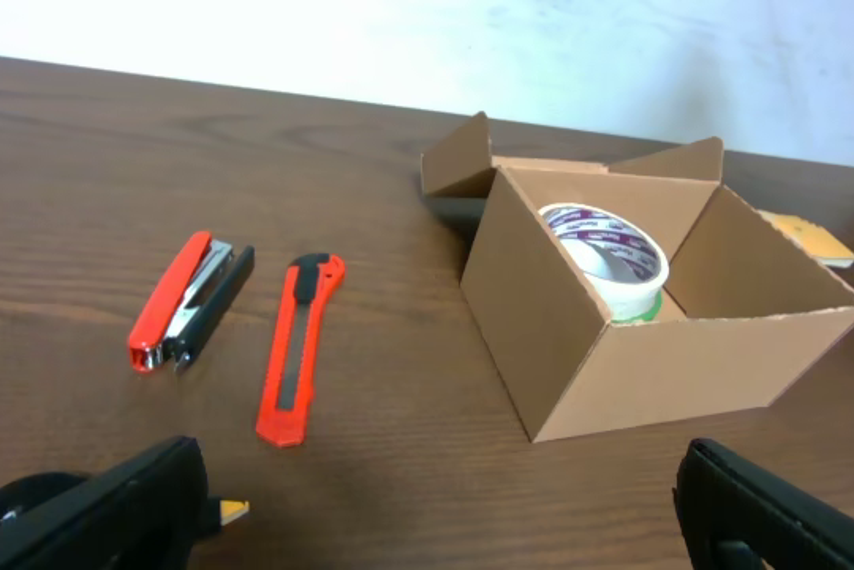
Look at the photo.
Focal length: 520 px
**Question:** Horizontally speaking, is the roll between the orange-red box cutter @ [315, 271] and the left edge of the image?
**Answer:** No.

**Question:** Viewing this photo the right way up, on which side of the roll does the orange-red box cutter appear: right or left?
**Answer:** Left.

